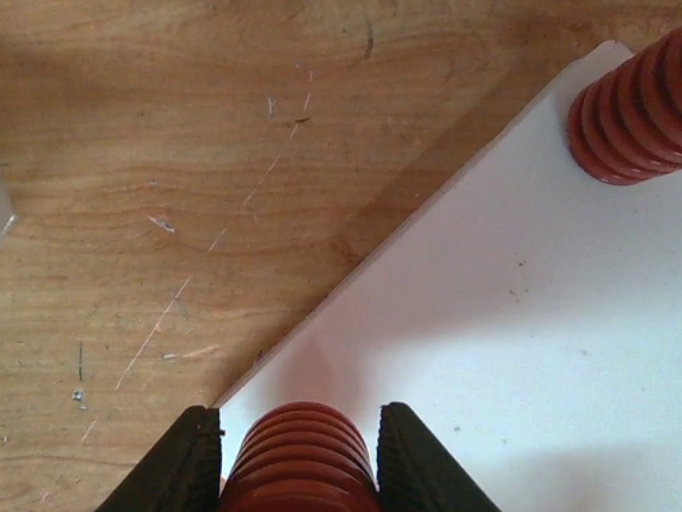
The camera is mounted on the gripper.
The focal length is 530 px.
Measured from the fingertips in the gripper frame, the smaller red spring seen at [659, 117] lies 7.5cm right, 4.7cm up and 4.2cm forward.
By my estimate, the large red spring seen at [298, 488] is 7.7cm from the camera.
